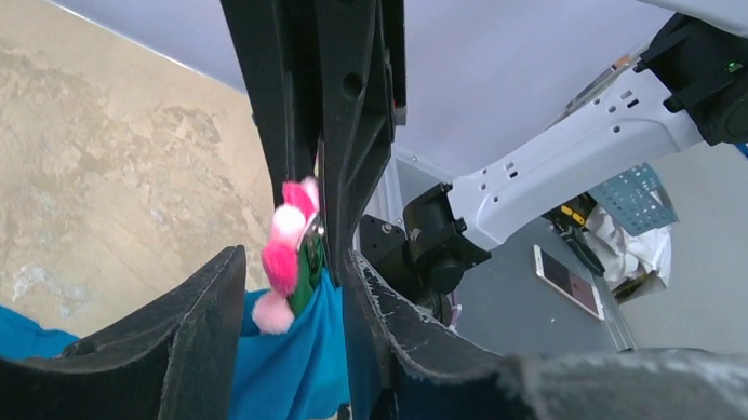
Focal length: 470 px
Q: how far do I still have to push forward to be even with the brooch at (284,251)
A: 11 mm
